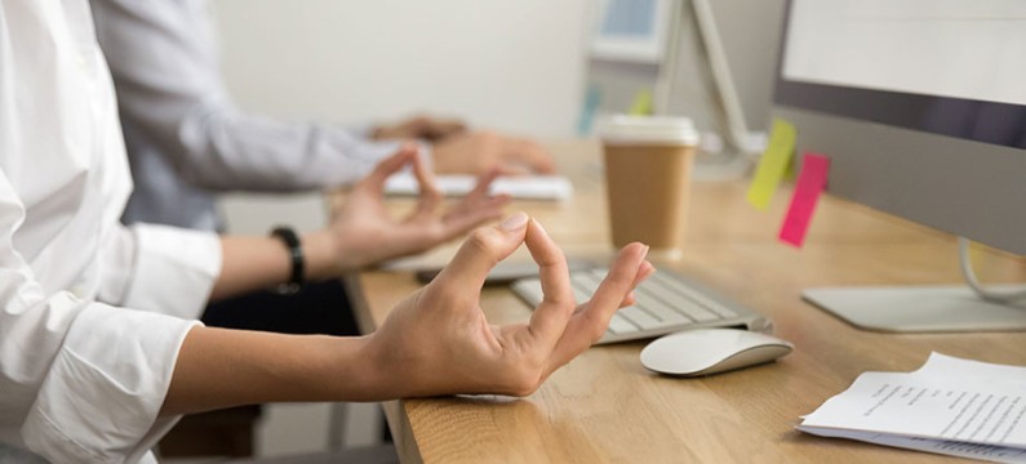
true width of the paper coffee cup:
0.08 m.
closest to lens, the paper coffee cup or the white computer mouse:
The white computer mouse.
the paper coffee cup maximum length:
0.12 m.
